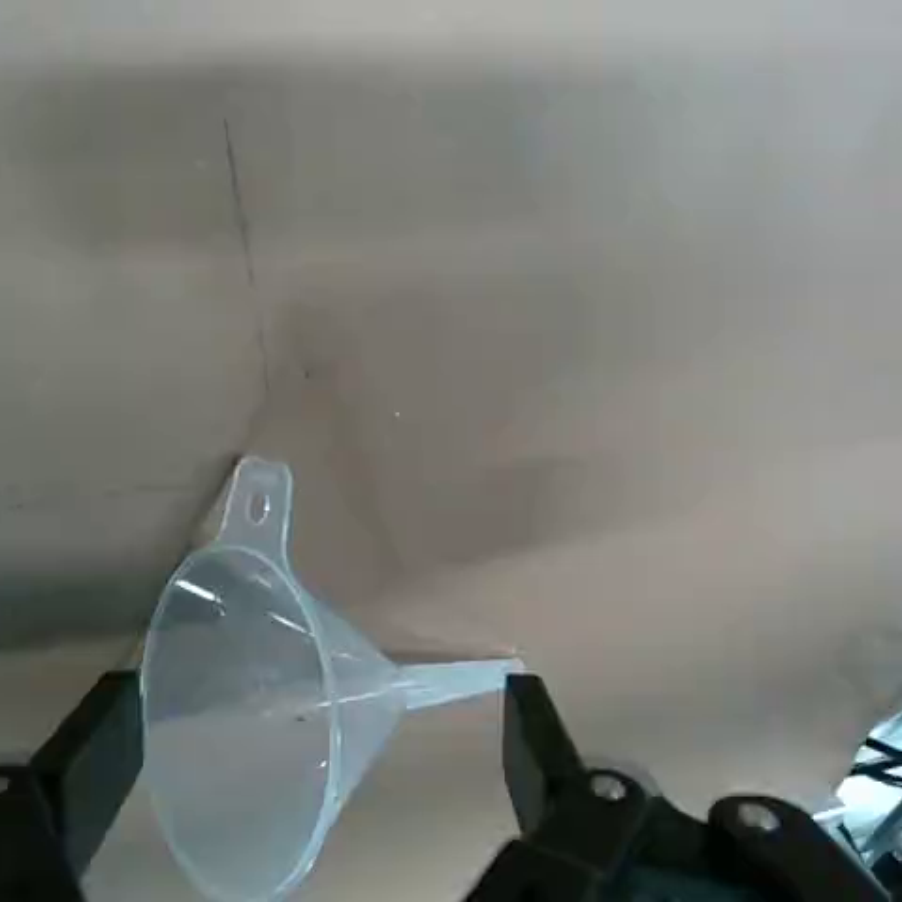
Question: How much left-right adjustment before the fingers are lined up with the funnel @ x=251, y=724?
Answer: 2.5 cm left

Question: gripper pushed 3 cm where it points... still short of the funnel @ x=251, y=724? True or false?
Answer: true

